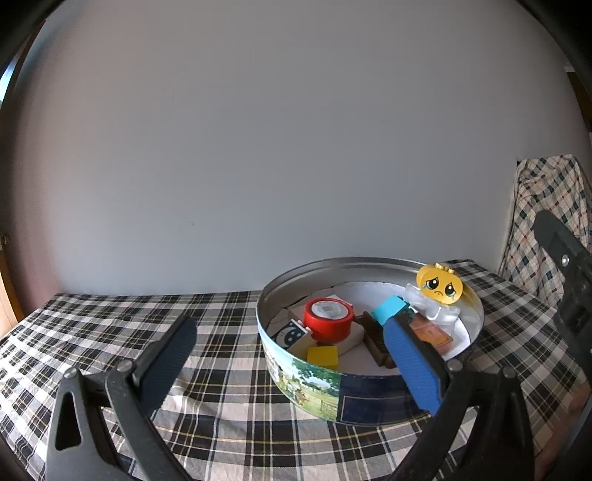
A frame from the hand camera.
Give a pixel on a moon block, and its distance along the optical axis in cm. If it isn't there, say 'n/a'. (292, 333), 21.5 centimeters
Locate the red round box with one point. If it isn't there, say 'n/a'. (328, 322)
